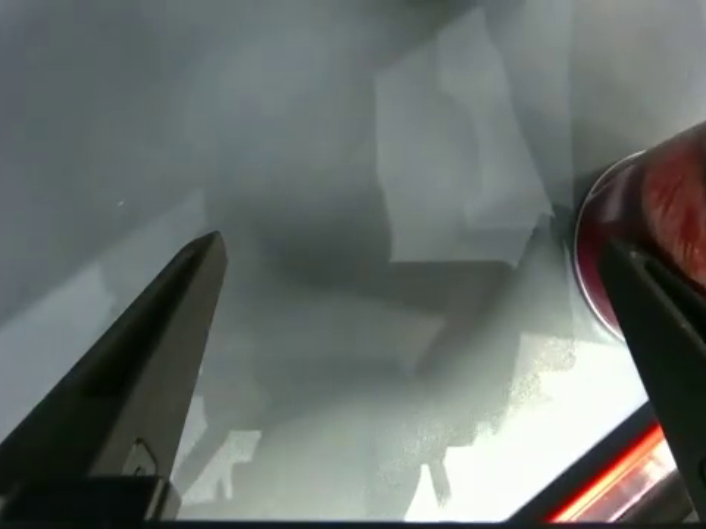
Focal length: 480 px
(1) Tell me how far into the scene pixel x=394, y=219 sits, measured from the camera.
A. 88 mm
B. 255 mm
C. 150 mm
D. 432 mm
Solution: C
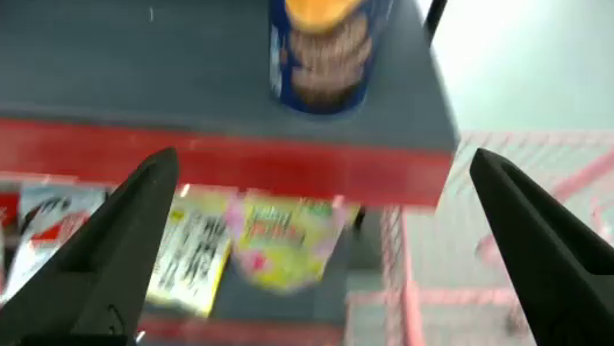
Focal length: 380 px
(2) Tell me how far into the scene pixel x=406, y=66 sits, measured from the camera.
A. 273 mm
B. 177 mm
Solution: A
